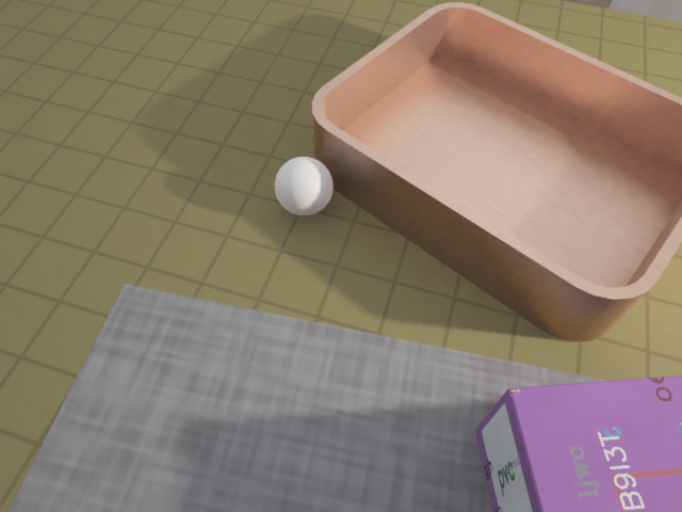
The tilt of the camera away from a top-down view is 34 degrees.
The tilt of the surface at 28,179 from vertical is 90 degrees.
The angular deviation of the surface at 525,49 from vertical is 0 degrees.
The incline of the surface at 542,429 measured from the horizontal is 0 degrees.
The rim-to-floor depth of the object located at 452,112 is 46mm.
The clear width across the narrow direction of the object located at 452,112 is 174mm.
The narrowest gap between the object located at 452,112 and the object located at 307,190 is 5mm.
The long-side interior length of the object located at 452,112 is 227mm.
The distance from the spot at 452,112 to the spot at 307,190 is 156mm.
